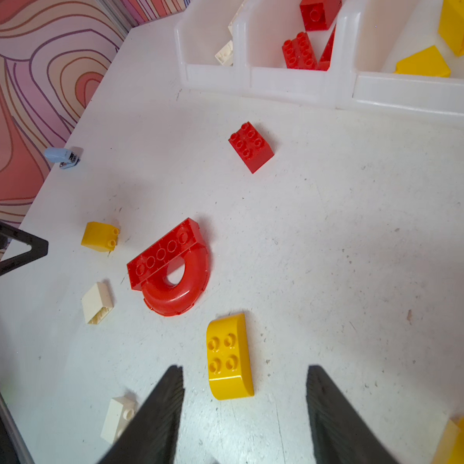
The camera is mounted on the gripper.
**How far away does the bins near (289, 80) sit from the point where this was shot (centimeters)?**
About 26.8 centimeters.

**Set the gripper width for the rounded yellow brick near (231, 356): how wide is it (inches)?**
About 1.4 inches.

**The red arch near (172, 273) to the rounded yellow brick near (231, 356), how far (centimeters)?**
About 12.6 centimeters.

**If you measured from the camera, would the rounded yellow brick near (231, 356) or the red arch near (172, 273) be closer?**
The rounded yellow brick.

